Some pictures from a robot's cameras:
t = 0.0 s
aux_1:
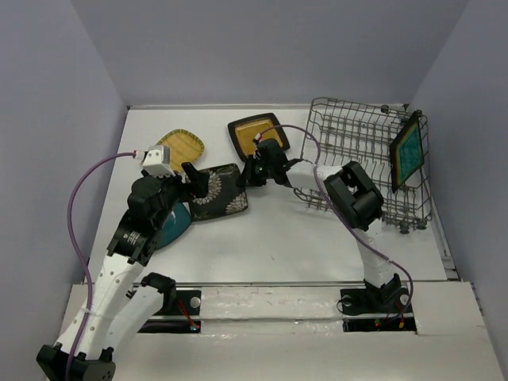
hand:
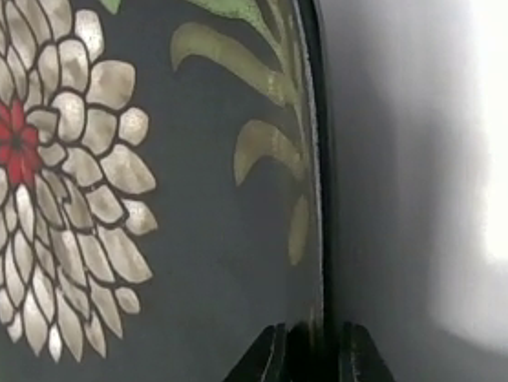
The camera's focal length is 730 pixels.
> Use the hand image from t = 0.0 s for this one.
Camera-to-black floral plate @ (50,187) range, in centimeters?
20.7cm
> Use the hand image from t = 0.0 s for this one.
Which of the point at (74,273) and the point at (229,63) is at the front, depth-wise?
The point at (229,63)
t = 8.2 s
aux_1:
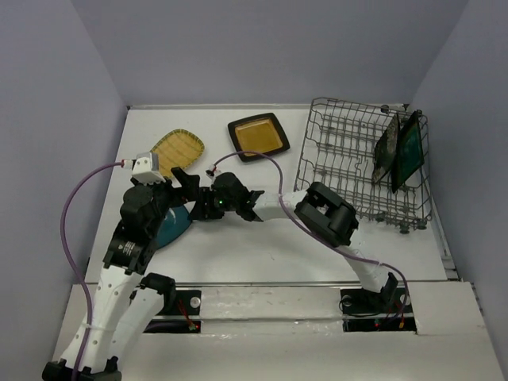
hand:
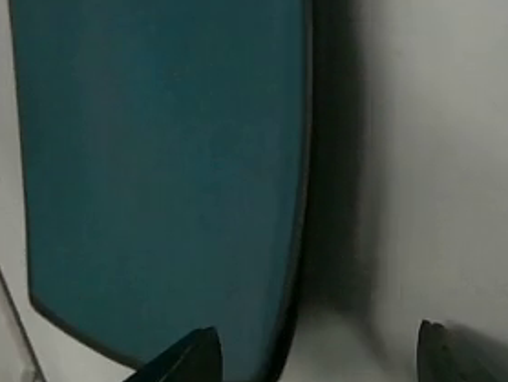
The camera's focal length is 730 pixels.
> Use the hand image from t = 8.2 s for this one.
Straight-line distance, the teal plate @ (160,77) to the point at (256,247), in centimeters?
6.3cm
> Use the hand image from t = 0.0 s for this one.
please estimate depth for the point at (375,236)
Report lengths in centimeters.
13.6cm
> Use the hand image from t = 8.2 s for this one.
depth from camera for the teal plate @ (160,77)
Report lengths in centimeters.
20.8cm
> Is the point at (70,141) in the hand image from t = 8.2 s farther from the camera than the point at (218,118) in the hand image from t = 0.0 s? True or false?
True
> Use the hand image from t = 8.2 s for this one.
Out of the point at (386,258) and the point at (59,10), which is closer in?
The point at (386,258)
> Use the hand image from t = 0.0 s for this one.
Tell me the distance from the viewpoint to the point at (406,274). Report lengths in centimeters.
13.2cm
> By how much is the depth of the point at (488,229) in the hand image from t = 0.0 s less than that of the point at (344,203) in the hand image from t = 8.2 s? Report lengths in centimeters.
4.7cm
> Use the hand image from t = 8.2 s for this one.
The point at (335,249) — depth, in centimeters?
16.8cm
